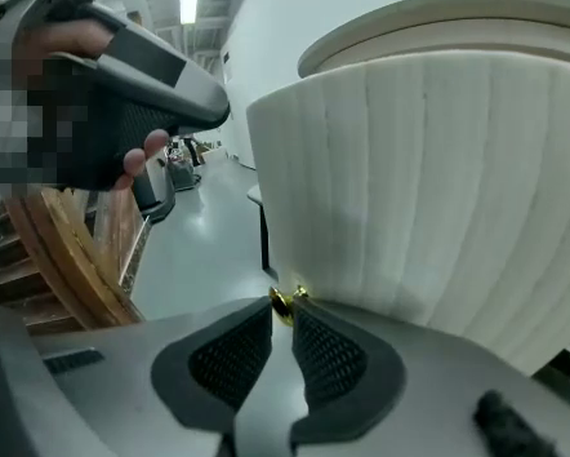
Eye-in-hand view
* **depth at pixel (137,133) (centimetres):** 9.1
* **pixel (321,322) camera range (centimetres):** 8.2
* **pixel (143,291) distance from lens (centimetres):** 92.8
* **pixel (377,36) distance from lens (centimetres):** 8.6
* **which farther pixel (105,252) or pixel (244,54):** pixel (244,54)
